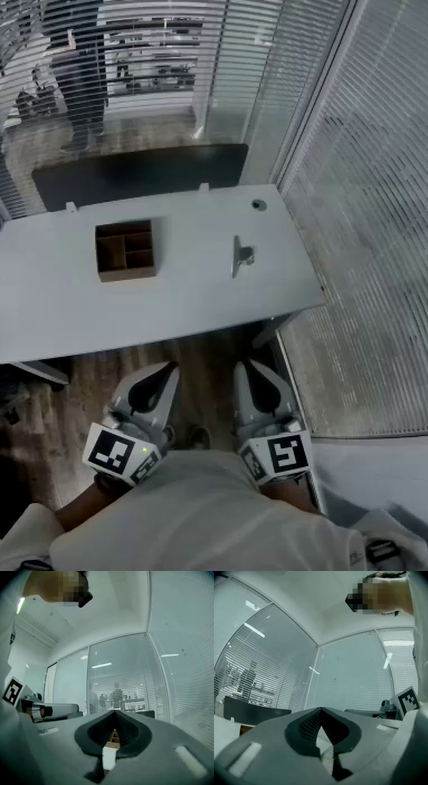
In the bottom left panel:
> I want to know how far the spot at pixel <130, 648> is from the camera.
97.7 centimetres
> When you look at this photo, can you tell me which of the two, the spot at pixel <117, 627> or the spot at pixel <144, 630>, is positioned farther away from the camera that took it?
the spot at pixel <117, 627>
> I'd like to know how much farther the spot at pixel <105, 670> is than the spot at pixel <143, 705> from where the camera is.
32.8 centimetres
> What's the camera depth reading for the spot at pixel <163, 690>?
65.3 centimetres
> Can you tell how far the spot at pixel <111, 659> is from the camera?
105.4 centimetres
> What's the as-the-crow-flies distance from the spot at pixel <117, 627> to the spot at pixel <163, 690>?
155.5 centimetres
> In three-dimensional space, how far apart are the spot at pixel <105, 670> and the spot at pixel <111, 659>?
21.5 centimetres
